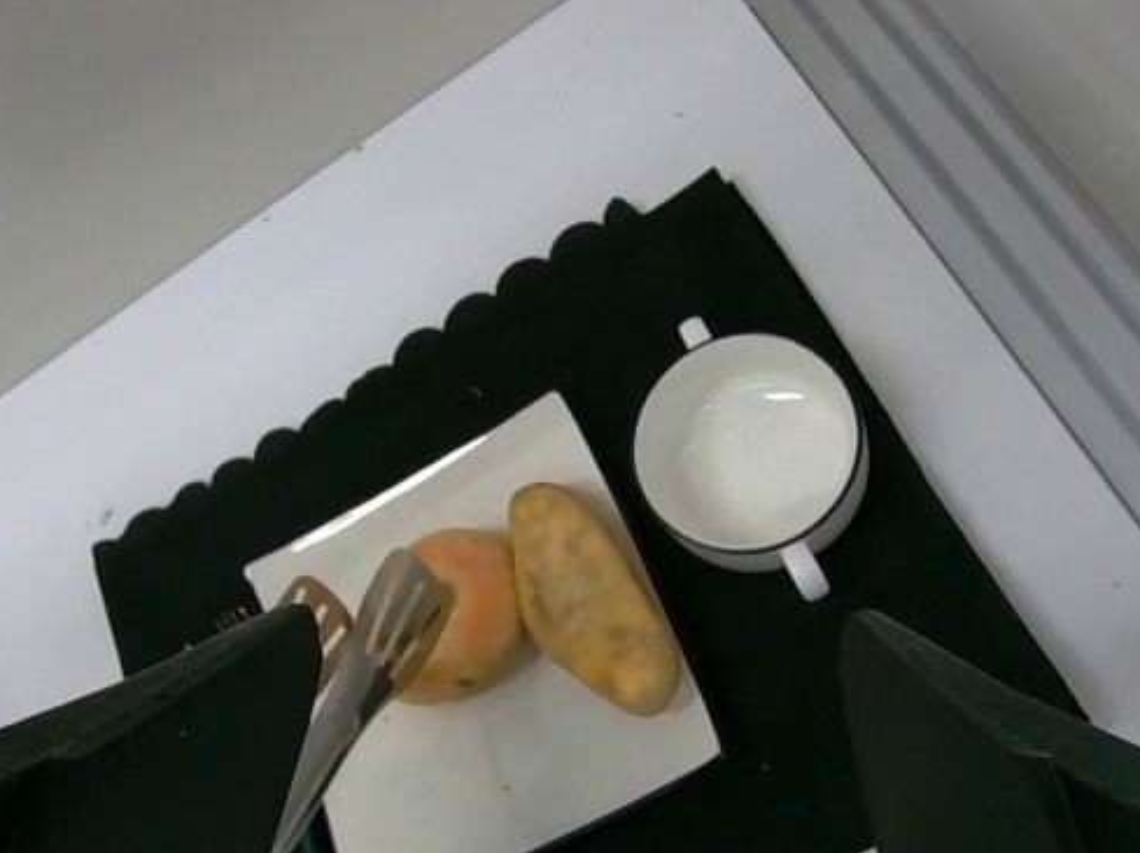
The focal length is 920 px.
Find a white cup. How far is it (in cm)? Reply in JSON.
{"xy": [749, 453], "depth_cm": 45.3}
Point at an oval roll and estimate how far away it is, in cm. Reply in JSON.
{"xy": [590, 595], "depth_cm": 42.4}
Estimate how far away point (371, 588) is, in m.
0.458
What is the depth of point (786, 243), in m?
0.498
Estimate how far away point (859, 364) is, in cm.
46.8
